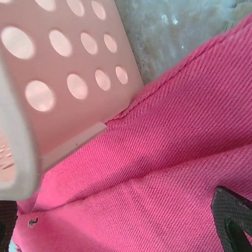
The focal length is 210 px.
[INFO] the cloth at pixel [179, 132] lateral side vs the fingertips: Right.
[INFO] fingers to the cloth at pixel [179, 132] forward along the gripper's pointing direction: 2.7 cm.
